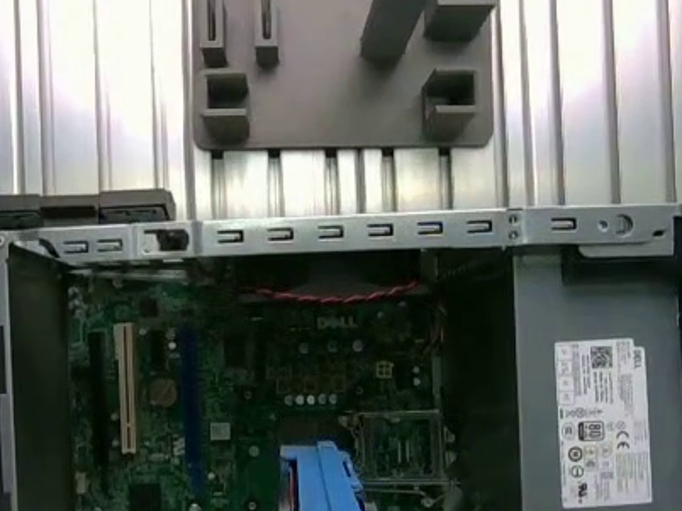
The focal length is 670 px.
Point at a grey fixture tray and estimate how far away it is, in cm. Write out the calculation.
Location: (362, 50)
Opposite edges: (194, 33), (491, 33)
Size in pixels = 491 - 194 = 297 px
True size ≈ 20.7 cm
Distance from the camera = focal length * true size / size in pixels = 670 * 20.7 / 297 = 46.7 cm
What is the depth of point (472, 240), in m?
0.296
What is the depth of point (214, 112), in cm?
42.6
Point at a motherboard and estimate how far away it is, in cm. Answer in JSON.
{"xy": [201, 376], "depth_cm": 45.0}
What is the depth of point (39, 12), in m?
0.469
